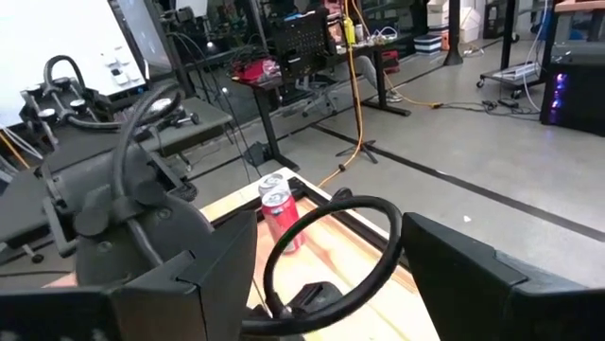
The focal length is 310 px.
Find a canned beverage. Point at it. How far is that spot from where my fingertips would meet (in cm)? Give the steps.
Where the fingertips would meet: pixel (338, 222), depth ≈ 10.9 cm
Canned beverage: pixel (271, 181), depth ≈ 65.9 cm
Forward = object depth - fingertip depth = 65.9 - 10.9 = 55.0 cm
Right of the fingertips ≈ -8.9 cm
Down from the fingertips ≈ 0.5 cm
Total distance = sqrt(forward^2 + right^2 + down^2) = sqrt(55.0^2 + (-8.9)^2 + 0.5^2) = 55.7 cm
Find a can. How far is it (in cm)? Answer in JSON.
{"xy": [280, 212], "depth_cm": 58.0}
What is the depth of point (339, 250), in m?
0.610
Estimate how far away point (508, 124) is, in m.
2.646
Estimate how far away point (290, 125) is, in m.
3.689
